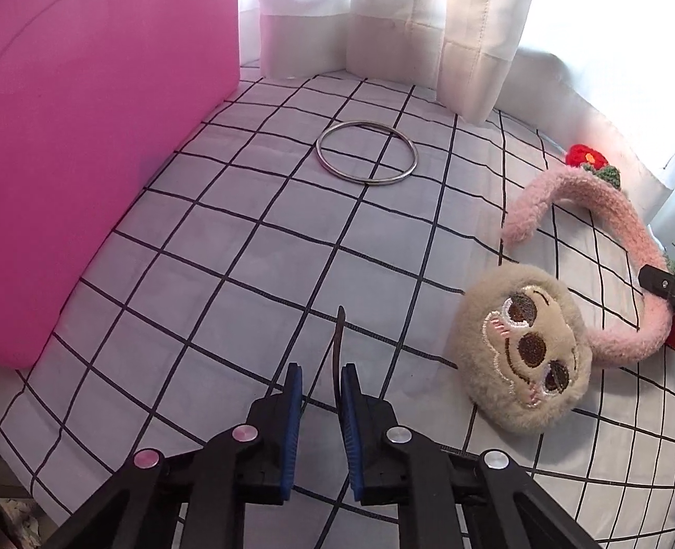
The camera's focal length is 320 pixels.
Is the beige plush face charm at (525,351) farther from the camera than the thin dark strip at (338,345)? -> Nope
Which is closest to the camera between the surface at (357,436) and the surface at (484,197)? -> The surface at (357,436)
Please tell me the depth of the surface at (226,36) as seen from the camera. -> 7.7 inches
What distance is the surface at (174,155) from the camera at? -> 8.1 inches
